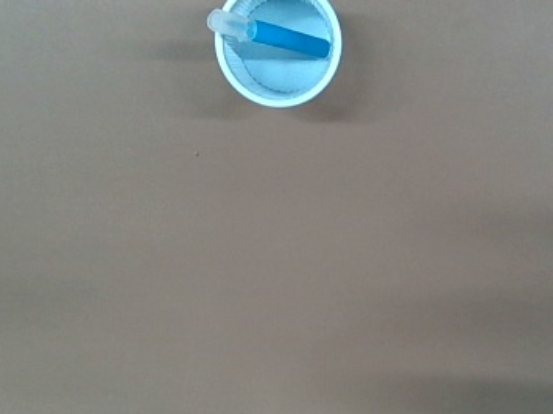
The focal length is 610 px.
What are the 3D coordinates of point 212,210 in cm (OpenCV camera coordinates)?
(-5.8, 0.4, 56.8)

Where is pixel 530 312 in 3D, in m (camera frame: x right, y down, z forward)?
(0.251, 0.104, 0.572)

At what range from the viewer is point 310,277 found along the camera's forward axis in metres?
0.577

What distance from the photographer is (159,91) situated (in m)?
0.546

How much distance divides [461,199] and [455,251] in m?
0.050

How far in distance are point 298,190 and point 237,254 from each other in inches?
3.33

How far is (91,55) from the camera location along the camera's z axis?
0.543m

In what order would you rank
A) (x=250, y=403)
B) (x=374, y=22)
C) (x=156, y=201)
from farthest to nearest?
(x=250, y=403)
(x=156, y=201)
(x=374, y=22)

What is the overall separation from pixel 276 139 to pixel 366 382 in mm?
260

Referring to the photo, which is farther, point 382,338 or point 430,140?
point 382,338

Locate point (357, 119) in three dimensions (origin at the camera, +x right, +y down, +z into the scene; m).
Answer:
(0.073, -0.078, 0.540)

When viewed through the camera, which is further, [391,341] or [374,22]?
[391,341]

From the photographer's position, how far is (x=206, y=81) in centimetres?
54.2

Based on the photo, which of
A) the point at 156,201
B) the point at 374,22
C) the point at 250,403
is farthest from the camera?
the point at 250,403

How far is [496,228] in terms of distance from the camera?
1.820 ft

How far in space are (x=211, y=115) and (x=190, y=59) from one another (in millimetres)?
50

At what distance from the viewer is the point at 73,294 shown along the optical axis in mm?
596

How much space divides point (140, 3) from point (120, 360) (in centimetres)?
33.6

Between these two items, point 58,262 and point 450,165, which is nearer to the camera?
point 450,165

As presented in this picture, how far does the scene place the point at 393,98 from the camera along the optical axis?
53.5cm

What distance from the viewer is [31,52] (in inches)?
21.47

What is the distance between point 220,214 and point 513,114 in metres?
0.282

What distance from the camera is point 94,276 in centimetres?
59.0
